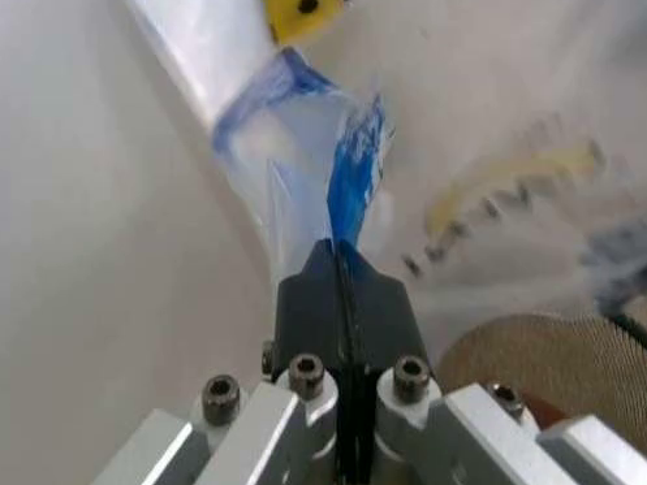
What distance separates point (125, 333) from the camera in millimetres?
387

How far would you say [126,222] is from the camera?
1.173 feet

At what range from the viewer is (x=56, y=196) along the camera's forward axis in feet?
1.043

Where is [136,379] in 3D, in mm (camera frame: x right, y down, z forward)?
(-186, 102, 408)

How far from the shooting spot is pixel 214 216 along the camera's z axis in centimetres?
40.8

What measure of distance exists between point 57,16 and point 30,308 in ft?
0.567

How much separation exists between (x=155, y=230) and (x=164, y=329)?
0.081 m

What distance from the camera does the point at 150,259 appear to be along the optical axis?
1.249ft

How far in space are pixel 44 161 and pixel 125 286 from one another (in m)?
0.105

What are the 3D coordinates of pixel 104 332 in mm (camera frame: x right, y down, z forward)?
(-200, 62, 374)

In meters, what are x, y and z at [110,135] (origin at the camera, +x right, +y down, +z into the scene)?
(-0.169, -0.063, 0.329)

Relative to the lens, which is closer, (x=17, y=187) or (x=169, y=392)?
(x=17, y=187)

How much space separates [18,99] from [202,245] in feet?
0.570

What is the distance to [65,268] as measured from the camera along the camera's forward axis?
337 mm

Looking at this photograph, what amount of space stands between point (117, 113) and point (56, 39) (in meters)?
0.055

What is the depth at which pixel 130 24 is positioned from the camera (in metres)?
0.315

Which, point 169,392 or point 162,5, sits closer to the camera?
point 162,5

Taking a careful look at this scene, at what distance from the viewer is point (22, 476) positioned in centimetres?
36.6

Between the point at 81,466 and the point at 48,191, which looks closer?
the point at 48,191

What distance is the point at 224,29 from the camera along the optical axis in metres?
0.300

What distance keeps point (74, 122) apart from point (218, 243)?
153 mm
